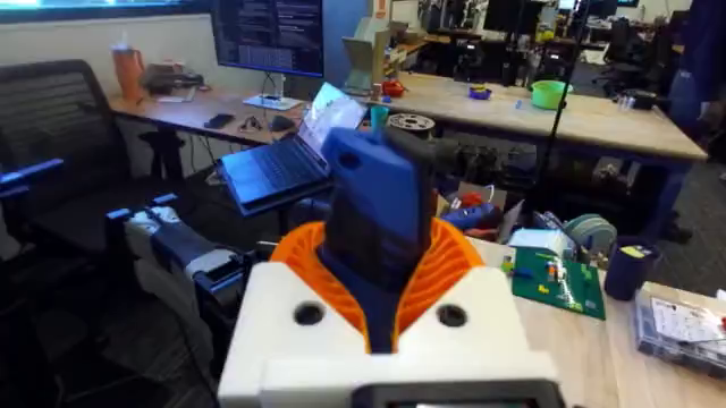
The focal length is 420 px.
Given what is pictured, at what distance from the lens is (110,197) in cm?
184.3

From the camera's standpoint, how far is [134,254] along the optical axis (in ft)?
1.857

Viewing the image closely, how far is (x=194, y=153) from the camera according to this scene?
2990 mm

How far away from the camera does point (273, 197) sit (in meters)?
1.067

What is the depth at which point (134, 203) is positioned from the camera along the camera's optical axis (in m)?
1.810

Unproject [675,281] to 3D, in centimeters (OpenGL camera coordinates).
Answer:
(164.3, -44.8, -221.3)

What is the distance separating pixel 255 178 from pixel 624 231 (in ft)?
6.899

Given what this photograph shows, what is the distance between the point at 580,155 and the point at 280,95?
1.808 m

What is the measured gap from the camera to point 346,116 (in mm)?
1164

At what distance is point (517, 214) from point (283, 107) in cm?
137.3

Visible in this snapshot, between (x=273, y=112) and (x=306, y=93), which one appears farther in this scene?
(x=306, y=93)

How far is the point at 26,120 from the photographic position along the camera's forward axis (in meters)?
1.657

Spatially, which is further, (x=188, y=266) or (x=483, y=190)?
(x=483, y=190)

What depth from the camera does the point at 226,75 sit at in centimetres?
290.7

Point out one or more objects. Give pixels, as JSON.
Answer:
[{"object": "blue screwdriver", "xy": [374, 215]}]

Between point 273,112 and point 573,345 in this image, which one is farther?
point 273,112

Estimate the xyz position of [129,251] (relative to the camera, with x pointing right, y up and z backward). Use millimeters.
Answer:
(-328, -73, -571)

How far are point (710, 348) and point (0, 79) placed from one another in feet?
7.378
